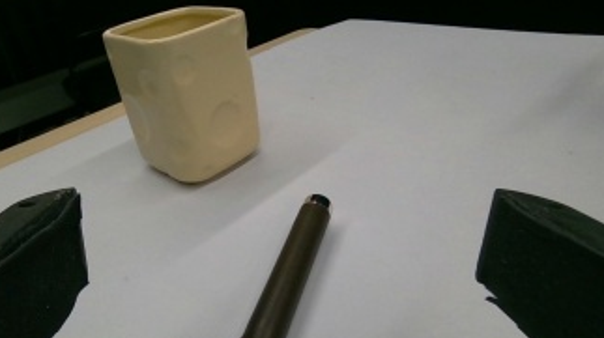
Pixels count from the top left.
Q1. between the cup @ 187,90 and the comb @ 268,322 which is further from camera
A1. The cup

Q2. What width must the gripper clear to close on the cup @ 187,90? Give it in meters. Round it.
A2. 0.10 m

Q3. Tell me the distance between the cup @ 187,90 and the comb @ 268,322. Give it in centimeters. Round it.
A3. 16 cm

